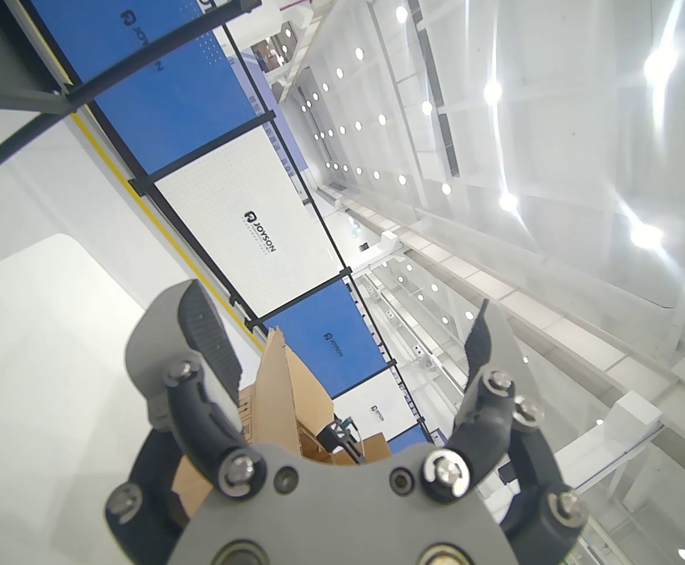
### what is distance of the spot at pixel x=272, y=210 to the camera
Roughly 238 cm

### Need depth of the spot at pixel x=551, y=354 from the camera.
Roughly 742 cm

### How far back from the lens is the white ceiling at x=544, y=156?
Roughly 575 cm

